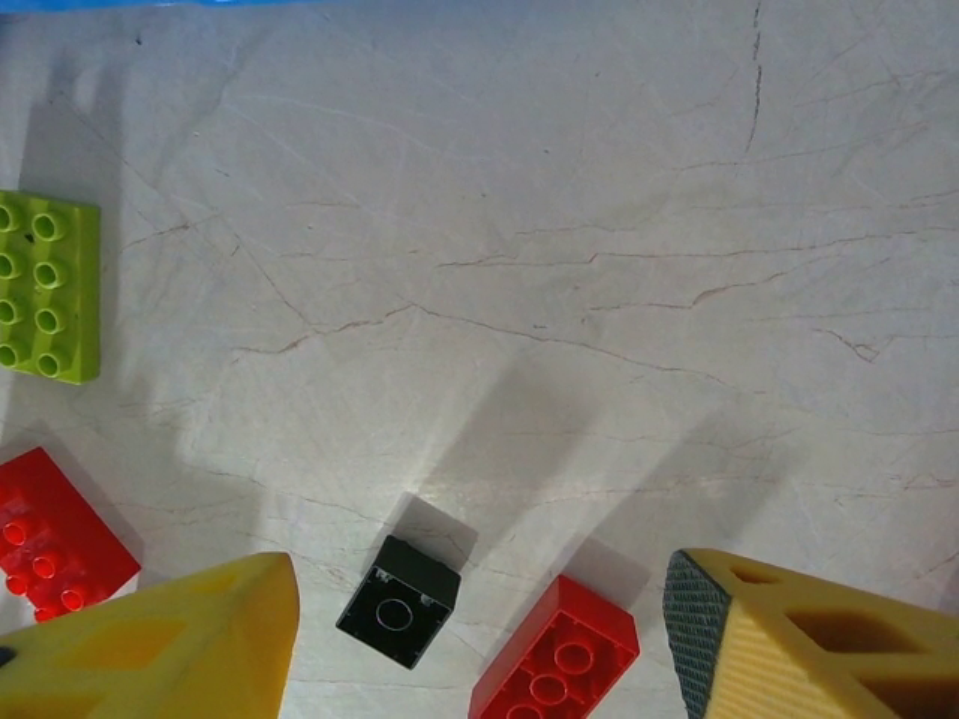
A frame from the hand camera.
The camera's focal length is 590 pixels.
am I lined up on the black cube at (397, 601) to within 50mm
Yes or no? No
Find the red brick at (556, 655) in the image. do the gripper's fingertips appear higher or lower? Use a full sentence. In the image, the gripper's fingertips appear higher than the red brick at (556, 655).
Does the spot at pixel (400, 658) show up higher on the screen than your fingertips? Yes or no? No.
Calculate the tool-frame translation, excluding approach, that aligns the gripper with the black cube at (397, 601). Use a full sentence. The in-plane displacement from the gripper axis to the black cube at (397, 601) amounts to 2.8cm left and 9.1cm down.
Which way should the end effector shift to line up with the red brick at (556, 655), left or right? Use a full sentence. Measured against the claw, the red brick at (556, 655) lies right.
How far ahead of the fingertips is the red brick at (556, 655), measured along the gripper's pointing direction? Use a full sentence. The axial distance from the jaws to the red brick at (556, 655) is 6.8cm.
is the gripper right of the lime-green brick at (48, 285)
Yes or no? Yes
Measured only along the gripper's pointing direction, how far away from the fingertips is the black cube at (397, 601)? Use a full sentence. The forward offset of the black cube at (397, 601) from the gripper's fingertips along the approach axis is 7.7cm.
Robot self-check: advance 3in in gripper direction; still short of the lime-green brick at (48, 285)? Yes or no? Yes
